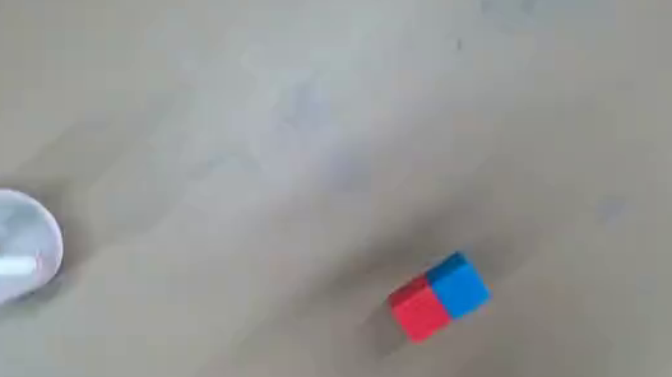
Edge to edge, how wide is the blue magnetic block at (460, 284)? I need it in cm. 4cm.
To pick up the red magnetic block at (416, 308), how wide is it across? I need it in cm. 3cm.
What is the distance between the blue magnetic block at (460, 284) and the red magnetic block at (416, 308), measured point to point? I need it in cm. 4cm.
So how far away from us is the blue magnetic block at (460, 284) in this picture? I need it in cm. 37cm.
